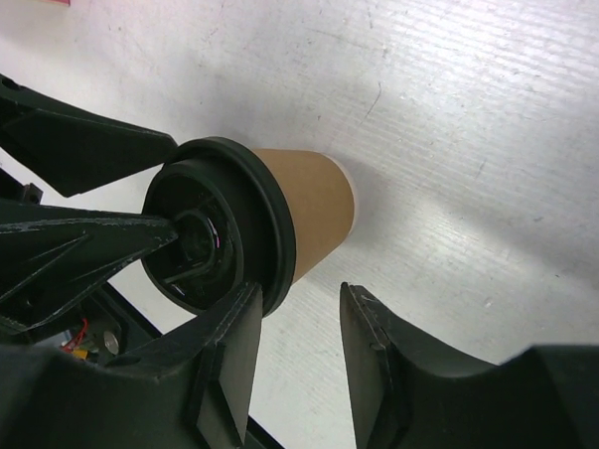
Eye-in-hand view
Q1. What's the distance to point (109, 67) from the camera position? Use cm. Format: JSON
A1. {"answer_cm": 35.3}

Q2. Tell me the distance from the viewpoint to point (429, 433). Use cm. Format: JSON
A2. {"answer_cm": 5.3}

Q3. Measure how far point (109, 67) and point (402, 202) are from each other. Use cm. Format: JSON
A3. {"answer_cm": 29.6}

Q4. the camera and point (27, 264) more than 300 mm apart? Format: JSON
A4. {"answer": false}

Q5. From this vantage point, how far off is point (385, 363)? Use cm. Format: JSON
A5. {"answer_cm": 7.5}

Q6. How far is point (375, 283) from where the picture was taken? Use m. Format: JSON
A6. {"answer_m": 0.245}

